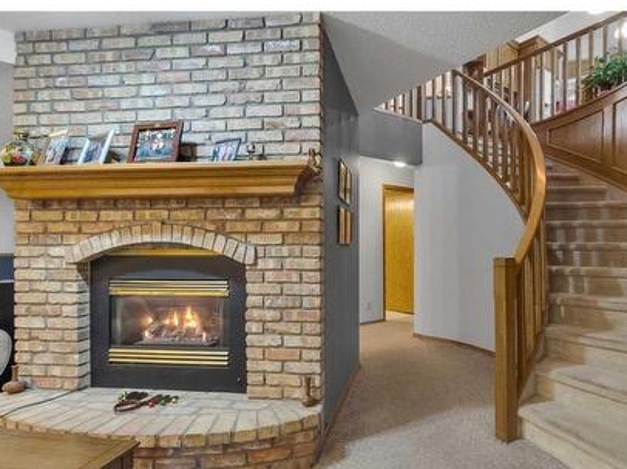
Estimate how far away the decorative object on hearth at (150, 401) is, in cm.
212.7
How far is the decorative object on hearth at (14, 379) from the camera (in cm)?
220.5
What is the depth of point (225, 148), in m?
2.113
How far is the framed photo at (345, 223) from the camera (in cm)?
285.4
